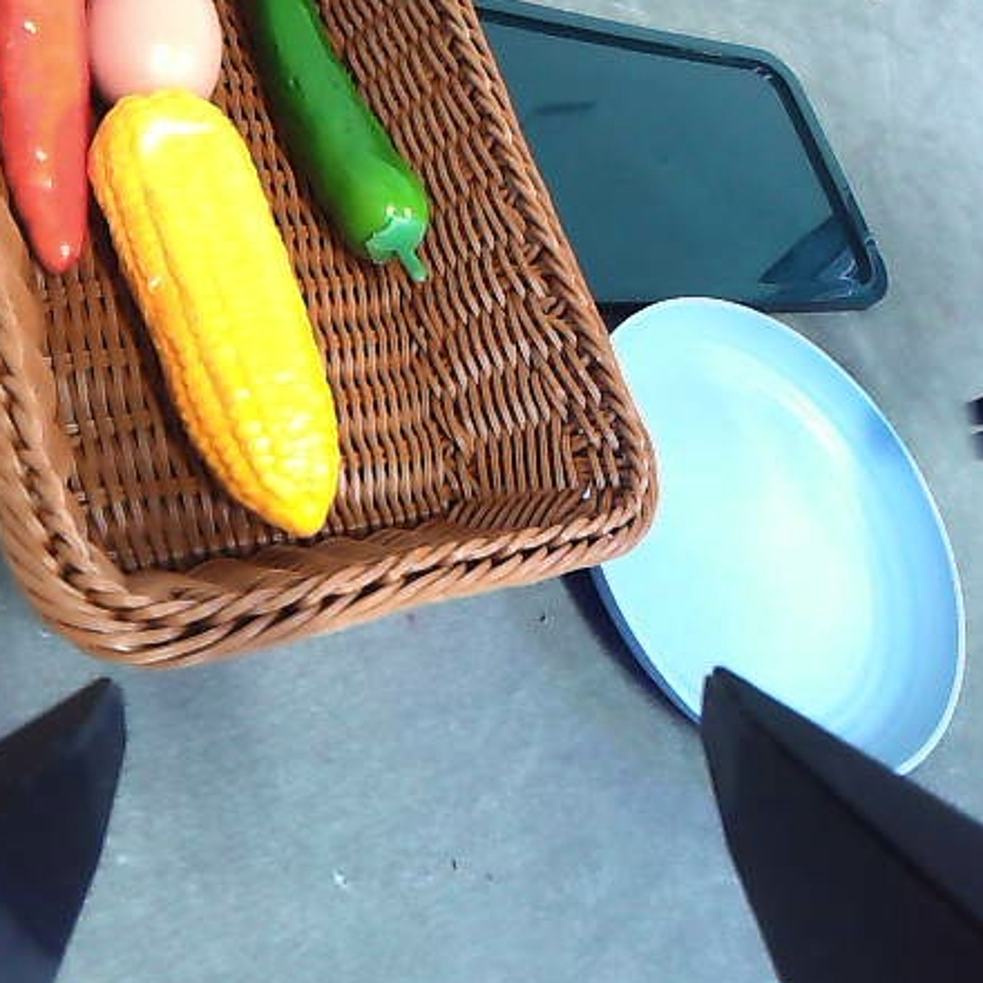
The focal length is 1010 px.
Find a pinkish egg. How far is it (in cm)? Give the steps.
Location: (153, 27)
Endpoints: (89, 30), (218, 24)
Span in pixels = sqrt((218 - 89)**2 + (30 - 24)**2) = 129 px
True span ~ 4.1 cm
Distance = focal length * true span / span in pixels = 1010 * 4.1 / 129 = 32.1 cm
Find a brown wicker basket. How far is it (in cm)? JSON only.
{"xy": [354, 588], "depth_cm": 24.8}
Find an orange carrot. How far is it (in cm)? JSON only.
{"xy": [39, 54], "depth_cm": 29.7}
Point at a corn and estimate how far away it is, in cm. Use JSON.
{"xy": [215, 302], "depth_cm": 28.0}
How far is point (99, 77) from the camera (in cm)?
32.0
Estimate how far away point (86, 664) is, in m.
0.279
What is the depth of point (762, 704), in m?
0.109
